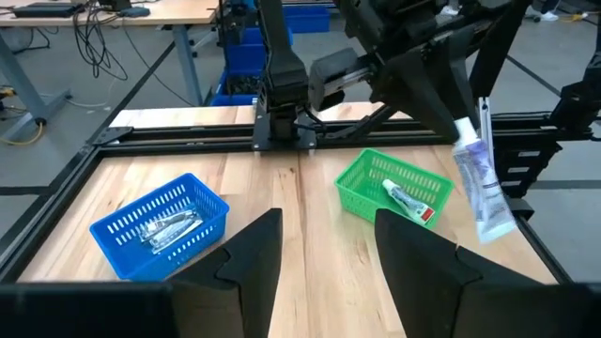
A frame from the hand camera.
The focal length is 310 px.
Could you tell me how far apart the spot at x=540, y=51 and the spot at x=45, y=176 really are? Measure in centimeters.
Answer: 461
Could you tell me how far apart the spot at x=353, y=115 and the spot at x=419, y=188 really are? Measure in centimeters.
Answer: 27
Could you tell me how far apart the spot at x=153, y=137 and the spot at x=32, y=133 really are? Measure in centimeters.
Answer: 226
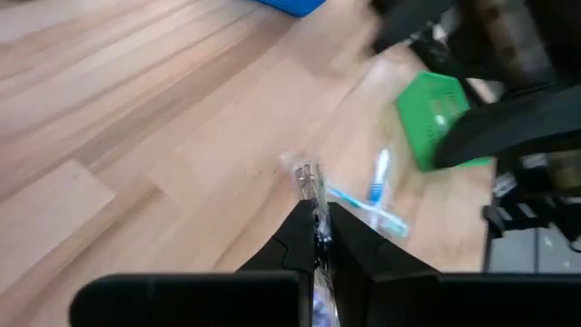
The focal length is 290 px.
Could you tell me how far apart the spot at x=412, y=223 and the spot at x=457, y=268 really are? Measure in centimeters.
Answer: 10
Could you tell me how far apart the spot at x=143, y=179 and the spot at x=301, y=100 really are? Measure in centimeters.
Answer: 20
Could you tell me how far apart the spot at x=354, y=73 and the spot at x=450, y=232 really are? Measure in centimeters.
Answer: 28
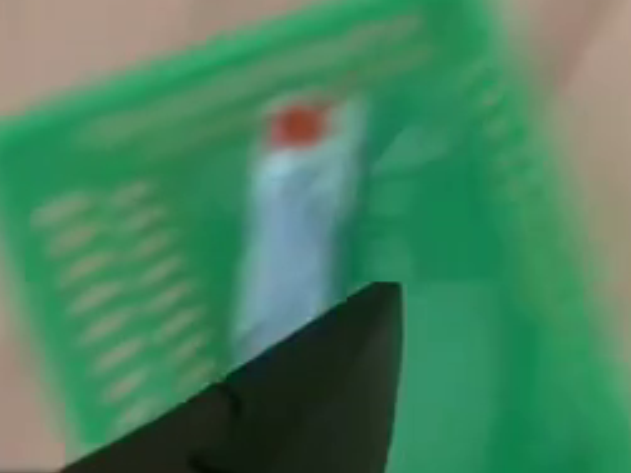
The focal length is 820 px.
Could you tell me how far apart the spot at x=468, y=225 and the spot at x=290, y=119 really are? Measure in centimeters.
Answer: 5
Could you tell me how far apart the spot at x=400, y=159 and the spot at x=56, y=59 really are? Measure in centimeters.
Answer: 10
Could you tell me how far apart the spot at x=446, y=237 and the spot at x=222, y=247 really are? Measure in centimeters.
Answer: 6
